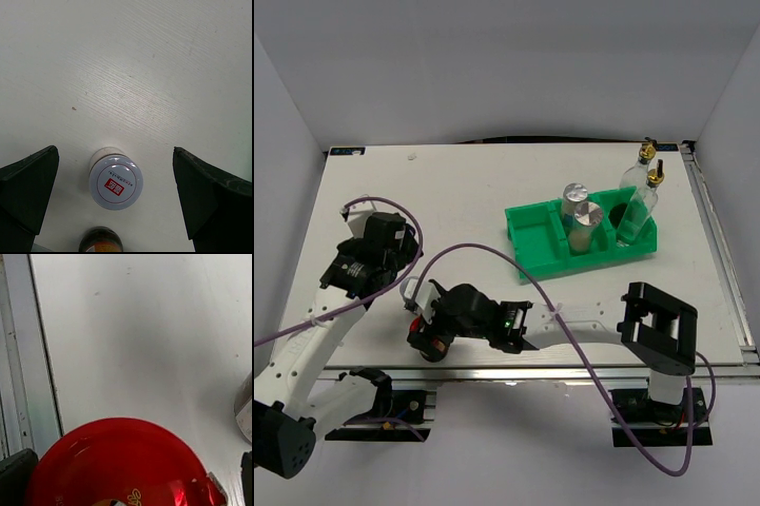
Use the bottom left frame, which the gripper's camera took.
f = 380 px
the white worktop near (165, 289) depth from viewpoint ... 30.7 centimeters.
range to the surface at (48, 336) ... 30.0 centimeters.
the metal rail near (16, 345) distance to camera ... 30.8 centimeters.
the surface at (30, 460) vs the surface at (110, 391) nearer ... The surface at (30, 460).
distance the surface at (110, 391) to the metal rail near (16, 345) ... 8.7 centimeters.
the surface at (194, 479) depth from viewpoint ... 12.3 centimeters.
